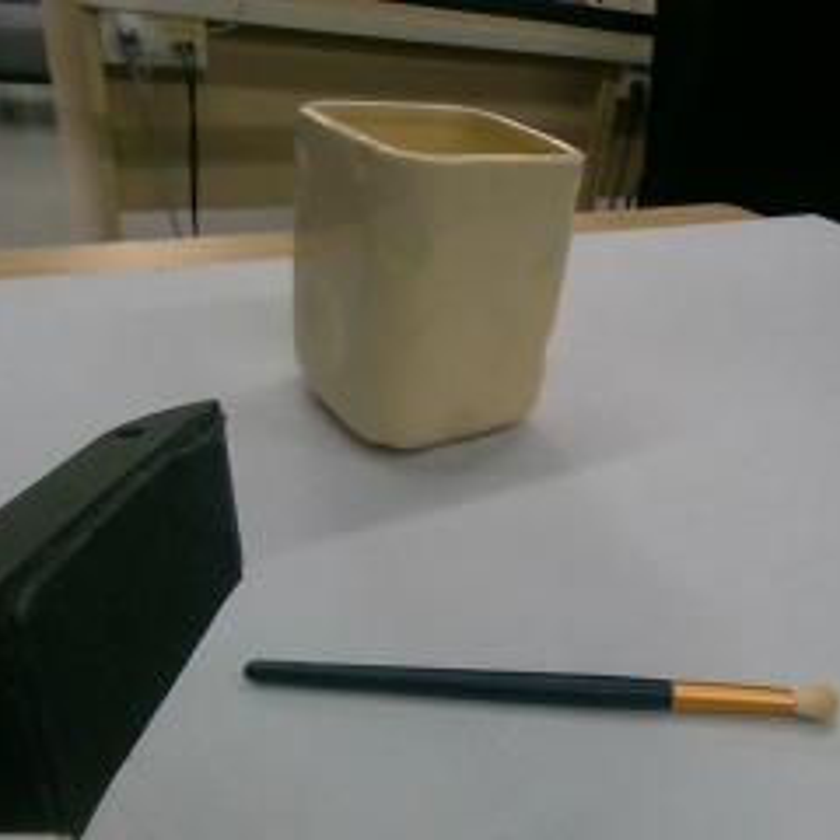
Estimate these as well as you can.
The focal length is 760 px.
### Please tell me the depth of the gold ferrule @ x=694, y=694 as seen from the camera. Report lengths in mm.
201mm

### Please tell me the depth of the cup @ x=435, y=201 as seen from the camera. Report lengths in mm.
231mm

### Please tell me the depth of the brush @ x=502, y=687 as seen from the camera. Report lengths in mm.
196mm

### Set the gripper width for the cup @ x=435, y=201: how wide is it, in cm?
9.9cm

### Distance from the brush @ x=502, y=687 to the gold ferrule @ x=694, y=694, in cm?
5.1cm

